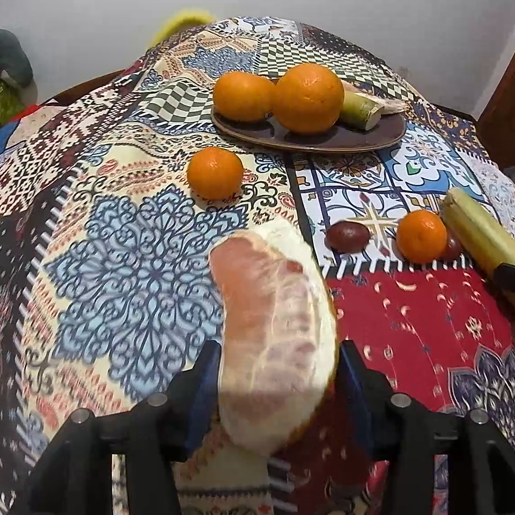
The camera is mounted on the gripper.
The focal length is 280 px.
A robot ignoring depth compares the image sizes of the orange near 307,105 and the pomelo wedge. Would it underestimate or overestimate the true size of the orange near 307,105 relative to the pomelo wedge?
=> underestimate
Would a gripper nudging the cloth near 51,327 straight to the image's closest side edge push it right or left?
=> left
